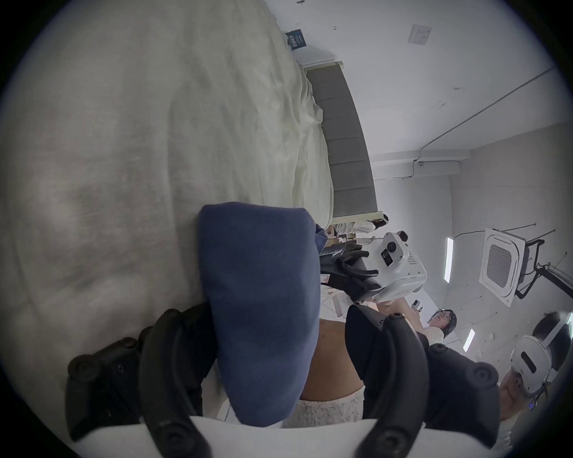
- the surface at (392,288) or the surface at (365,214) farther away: The surface at (365,214).
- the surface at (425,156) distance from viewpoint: 13 ft.
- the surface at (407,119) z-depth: 6 ft.
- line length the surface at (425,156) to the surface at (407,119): 10 ft.
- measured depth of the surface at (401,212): 16 ft.
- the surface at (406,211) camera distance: 16 ft.
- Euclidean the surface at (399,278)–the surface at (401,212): 20 ft.
